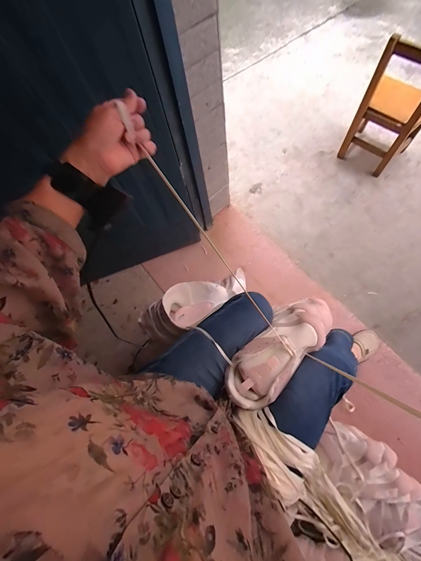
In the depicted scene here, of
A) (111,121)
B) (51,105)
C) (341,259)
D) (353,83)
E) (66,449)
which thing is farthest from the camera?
(353,83)

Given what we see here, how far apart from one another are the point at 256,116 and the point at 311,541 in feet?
6.316

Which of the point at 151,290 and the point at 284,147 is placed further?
the point at 284,147

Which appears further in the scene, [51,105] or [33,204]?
[33,204]

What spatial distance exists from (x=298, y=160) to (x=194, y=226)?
0.753 meters

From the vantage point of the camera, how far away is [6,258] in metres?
0.295

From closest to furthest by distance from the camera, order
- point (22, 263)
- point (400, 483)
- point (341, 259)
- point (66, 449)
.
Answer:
point (66, 449) < point (22, 263) < point (400, 483) < point (341, 259)

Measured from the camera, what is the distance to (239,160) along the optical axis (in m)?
1.366

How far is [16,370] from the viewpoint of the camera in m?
0.267

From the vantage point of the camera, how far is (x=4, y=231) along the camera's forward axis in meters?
0.298

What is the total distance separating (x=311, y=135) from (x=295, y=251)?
32.21 inches

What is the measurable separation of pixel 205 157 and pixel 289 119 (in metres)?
0.972

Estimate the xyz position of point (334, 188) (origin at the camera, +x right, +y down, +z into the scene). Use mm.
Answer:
(631, -461, 1236)

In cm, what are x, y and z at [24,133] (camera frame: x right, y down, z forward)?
(-18.8, -14.9, 26.9)

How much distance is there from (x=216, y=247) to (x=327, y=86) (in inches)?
57.82

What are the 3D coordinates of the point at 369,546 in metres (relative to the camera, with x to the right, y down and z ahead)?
(0.419, 0.700, 0.615)

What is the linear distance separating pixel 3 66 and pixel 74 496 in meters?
0.286

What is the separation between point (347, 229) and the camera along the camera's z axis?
3.708ft

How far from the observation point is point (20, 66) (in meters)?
0.180

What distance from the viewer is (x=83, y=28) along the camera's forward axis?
310 millimetres

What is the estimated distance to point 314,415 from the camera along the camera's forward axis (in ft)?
1.453

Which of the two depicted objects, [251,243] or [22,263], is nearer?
[22,263]

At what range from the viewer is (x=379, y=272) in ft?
3.352
